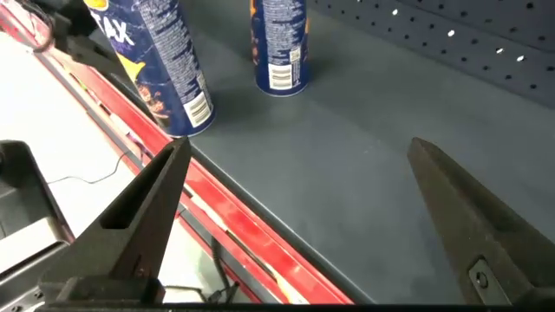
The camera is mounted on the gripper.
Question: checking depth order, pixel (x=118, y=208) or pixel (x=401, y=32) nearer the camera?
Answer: pixel (x=118, y=208)

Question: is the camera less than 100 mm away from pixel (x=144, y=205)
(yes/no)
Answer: yes

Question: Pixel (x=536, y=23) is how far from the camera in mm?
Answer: 270 mm

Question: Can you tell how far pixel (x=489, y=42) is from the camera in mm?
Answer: 303 mm

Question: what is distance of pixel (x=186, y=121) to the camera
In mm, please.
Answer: 278 mm

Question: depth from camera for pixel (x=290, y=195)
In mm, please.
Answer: 254 mm

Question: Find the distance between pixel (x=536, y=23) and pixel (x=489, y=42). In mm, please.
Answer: 38 mm

